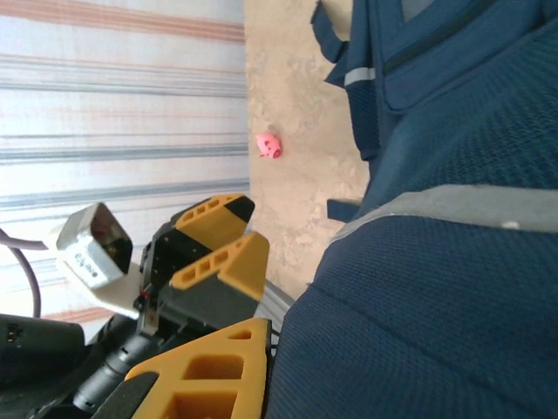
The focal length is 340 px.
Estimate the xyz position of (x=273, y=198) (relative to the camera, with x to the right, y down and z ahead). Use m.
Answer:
(-0.013, -0.017, 0.591)

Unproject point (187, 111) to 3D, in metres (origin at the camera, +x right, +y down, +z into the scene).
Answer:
(-0.181, -0.188, 0.658)

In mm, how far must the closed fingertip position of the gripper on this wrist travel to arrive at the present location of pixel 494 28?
186

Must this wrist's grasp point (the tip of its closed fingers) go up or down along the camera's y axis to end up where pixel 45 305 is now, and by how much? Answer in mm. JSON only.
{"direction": "down", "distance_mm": 140}

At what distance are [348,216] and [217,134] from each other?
0.39 meters

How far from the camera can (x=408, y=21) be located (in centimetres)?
22.8

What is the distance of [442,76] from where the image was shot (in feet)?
0.66

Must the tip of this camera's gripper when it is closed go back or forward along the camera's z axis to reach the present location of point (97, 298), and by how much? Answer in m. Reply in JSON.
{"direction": "forward", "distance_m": 0.101}

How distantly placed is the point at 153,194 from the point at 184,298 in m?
0.51

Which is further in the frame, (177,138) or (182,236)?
(177,138)

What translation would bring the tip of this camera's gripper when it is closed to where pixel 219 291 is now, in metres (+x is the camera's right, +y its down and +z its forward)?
(-0.036, 0.012, 0.102)

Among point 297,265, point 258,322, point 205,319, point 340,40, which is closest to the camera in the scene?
point 258,322

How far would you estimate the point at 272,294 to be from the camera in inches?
24.60

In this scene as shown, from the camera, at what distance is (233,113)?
0.70 m

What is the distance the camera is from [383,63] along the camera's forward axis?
0.25 metres

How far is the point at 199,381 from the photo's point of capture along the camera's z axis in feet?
0.20

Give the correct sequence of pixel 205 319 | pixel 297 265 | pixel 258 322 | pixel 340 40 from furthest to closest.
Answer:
pixel 297 265 > pixel 340 40 > pixel 205 319 > pixel 258 322

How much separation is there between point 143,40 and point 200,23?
11.1 centimetres

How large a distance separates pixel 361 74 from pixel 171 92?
465 mm

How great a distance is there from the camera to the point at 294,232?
0.54 metres

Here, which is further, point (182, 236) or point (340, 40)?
point (340, 40)

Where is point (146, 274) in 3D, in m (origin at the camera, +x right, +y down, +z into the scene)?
(-0.092, 0.045, 0.232)

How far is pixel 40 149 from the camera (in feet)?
1.85

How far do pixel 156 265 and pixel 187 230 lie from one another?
0.111 feet

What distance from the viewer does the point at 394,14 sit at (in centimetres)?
24.0

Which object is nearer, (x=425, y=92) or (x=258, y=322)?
(x=258, y=322)

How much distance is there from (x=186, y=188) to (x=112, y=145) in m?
0.16
